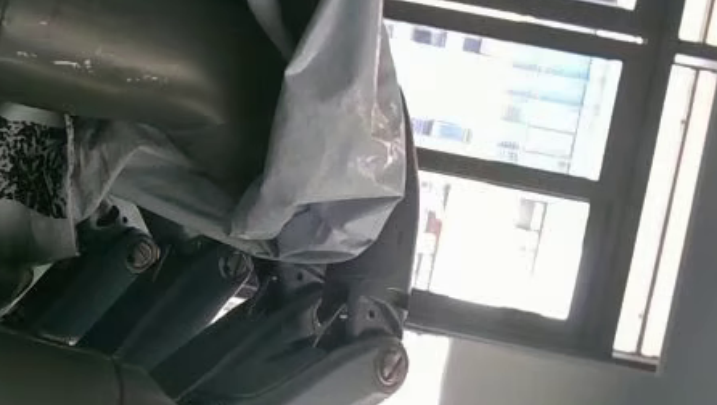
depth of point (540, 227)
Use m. 2.594 meters
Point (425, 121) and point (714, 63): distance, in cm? 100.8 centimeters
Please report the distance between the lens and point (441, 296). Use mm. 2649 millimeters
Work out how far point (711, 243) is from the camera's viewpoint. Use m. 2.292 meters
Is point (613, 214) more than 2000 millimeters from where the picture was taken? yes
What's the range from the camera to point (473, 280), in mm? 2652 millimeters
